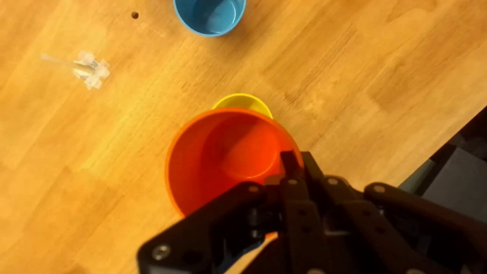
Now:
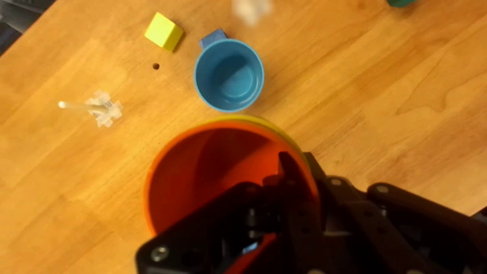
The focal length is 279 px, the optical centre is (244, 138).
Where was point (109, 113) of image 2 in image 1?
[96, 73]
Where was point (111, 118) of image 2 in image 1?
[99, 78]
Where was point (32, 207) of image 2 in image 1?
[39, 185]
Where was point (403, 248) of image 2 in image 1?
on the gripper
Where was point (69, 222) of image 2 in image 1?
[79, 194]
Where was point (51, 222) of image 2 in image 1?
[61, 197]
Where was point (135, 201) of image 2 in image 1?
[140, 160]
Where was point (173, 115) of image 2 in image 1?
[161, 64]
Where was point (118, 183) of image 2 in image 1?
[119, 145]
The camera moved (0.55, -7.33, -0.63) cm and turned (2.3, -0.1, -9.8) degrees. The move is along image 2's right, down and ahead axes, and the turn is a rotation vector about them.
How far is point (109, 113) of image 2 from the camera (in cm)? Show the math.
Match in image 1: (96, 73)
Lens distortion: small
Without the rotation = (96, 73) rotated by (-2.3, 0.1, 9.8) degrees = (110, 61)
Disparity in y = 61 - 113 = -52 px
Pixels from centre = 61 - 138 = -77 px
Depth = (focal length * move down - pixels from centre * move ahead) / disparity = (279 * (-7.33) - (-77) * (-0.63)) / (-52) = (-2045.07 - 48.51) / (-52) = -2093.58 / (-52) = 40.3 cm
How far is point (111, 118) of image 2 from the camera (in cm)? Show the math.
Match in image 1: (99, 78)
Lens distortion: small
Without the rotation = (99, 78) rotated by (-2.3, 0.1, 9.8) degrees = (112, 66)
Disparity in y = 66 - 118 = -52 px
Pixels from centre = 66 - 138 = -72 px
Depth = (focal length * move down - pixels from centre * move ahead) / disparity = (279 * (-7.33) - (-72) * (-0.63)) / (-52) = (-2045.07 - 45.36) / (-52) = -2090.43 / (-52) = 40.2 cm
